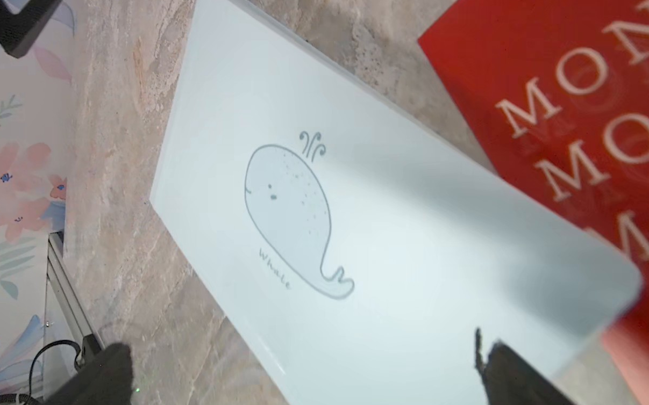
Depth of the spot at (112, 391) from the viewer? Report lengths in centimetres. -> approximately 8.9 cm
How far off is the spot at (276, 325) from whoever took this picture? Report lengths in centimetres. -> approximately 18.0 cm
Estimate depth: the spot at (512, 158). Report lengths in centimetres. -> approximately 12.5 cm
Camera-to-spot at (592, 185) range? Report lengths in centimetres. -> approximately 11.2 cm
